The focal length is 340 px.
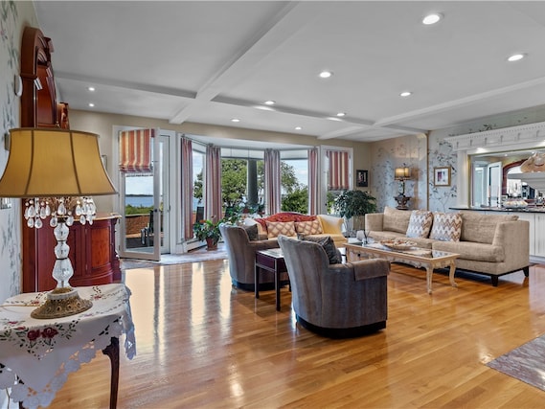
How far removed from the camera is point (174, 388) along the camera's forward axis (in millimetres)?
2084

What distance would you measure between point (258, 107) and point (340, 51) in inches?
88.2

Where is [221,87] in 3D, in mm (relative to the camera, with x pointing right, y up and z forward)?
(-638, 1469, 4303)

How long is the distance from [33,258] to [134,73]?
105 inches

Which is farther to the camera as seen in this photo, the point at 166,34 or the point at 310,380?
the point at 166,34

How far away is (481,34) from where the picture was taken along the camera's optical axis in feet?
10.2

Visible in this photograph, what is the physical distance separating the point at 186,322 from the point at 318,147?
6.19 m

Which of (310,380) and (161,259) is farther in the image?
(161,259)

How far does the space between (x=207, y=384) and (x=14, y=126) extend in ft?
6.22

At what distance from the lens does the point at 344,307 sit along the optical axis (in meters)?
2.77

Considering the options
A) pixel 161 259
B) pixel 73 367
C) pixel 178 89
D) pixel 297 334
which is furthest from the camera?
pixel 161 259

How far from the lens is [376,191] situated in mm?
9028

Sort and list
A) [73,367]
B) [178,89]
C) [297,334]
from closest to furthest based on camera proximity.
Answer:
1. [73,367]
2. [297,334]
3. [178,89]

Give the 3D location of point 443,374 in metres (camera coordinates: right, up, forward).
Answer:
(1.11, -1.11, 2.21)

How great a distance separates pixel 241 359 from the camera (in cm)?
244

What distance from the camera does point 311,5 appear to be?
249cm

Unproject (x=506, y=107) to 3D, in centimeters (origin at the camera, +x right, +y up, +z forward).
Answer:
(393, 163, 571)

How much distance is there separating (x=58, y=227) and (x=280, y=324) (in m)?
2.09

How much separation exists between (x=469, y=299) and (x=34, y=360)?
13.0 feet

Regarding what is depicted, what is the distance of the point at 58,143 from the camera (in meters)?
1.38

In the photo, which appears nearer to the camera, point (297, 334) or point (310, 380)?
point (310, 380)

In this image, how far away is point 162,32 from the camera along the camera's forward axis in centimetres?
309

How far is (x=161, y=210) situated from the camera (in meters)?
6.60
